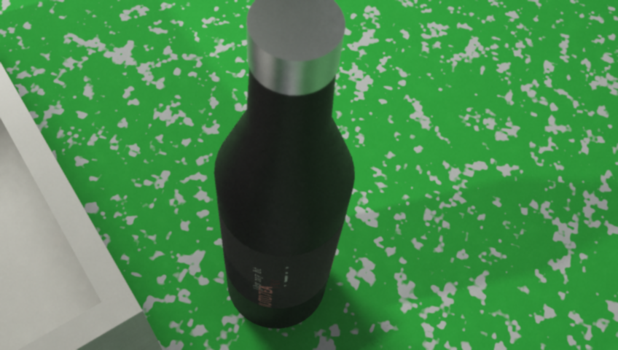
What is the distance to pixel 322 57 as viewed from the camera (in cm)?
19.5

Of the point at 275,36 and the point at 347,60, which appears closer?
the point at 275,36

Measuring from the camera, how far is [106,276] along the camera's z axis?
0.894ft

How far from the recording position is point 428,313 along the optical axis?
15.70 inches

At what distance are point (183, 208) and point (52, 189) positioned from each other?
13.6 cm

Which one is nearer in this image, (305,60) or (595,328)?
(305,60)

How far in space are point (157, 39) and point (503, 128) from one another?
25.7 centimetres

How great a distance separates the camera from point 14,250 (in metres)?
0.397

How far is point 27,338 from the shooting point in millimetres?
373

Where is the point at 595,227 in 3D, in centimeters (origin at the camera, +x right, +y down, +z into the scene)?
(18.9, 3.4, 43.5)

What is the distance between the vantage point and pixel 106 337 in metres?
0.266

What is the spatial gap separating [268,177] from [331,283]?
0.563ft

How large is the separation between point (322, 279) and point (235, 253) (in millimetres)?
58

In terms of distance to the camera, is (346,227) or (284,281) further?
(346,227)

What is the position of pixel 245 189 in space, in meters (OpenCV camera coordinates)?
(-0.025, 0.006, 0.257)

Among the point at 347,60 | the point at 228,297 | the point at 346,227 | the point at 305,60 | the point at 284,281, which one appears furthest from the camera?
the point at 347,60

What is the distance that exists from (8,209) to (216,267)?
134 millimetres

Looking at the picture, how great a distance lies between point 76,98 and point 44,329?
6.36 inches

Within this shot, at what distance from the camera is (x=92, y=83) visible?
0.462m

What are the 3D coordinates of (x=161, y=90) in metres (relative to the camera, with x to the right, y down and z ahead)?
(-0.103, -0.059, 0.463)

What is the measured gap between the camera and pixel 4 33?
47.7cm

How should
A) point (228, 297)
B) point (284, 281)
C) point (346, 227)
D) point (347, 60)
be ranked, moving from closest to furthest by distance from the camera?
point (284, 281), point (228, 297), point (346, 227), point (347, 60)

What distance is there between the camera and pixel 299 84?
7.98 inches
